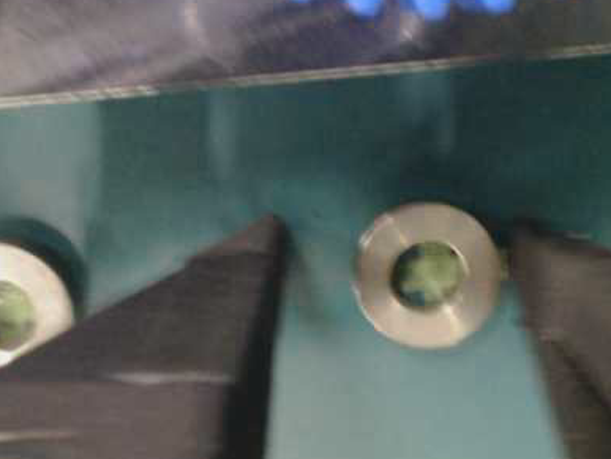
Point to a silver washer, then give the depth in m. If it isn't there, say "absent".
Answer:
x=430, y=276, 0.169 metres
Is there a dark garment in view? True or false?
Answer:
false
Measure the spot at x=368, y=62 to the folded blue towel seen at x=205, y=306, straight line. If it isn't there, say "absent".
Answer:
absent
